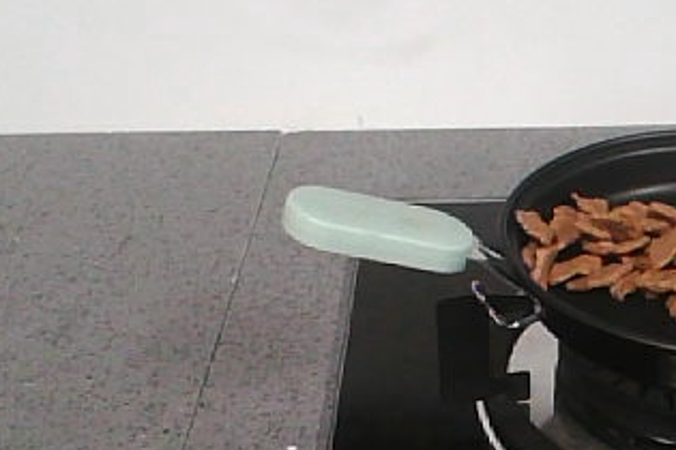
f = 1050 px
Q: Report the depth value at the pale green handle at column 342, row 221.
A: 34.0cm
